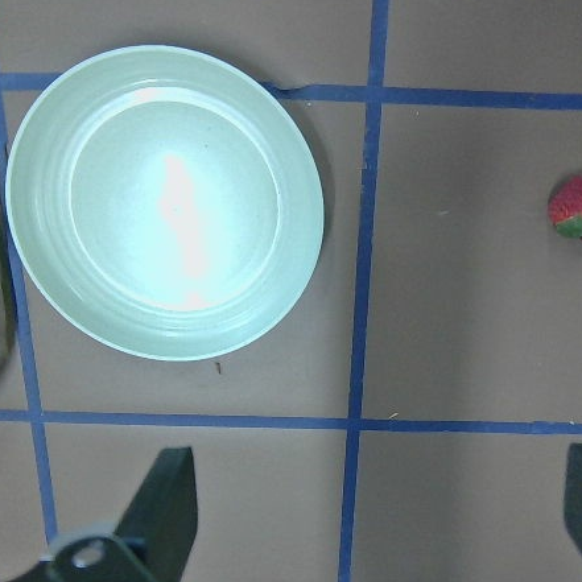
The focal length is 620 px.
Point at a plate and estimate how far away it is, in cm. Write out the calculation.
Position in the image: (164, 188)
Edge pixels: (48, 87), (280, 318)
Size in pixels = √((280 − 48)² + (318 − 87)²) = 327 px
Real size ≈ 19.5 cm
Depth = focal length × real size ÷ size in pixels = 620 × 19.5 ÷ 327 = 37.0 cm
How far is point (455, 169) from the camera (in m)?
0.40
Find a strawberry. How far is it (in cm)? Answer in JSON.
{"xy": [572, 207], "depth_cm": 38.9}
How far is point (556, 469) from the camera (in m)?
0.49
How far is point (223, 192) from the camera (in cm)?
40.0
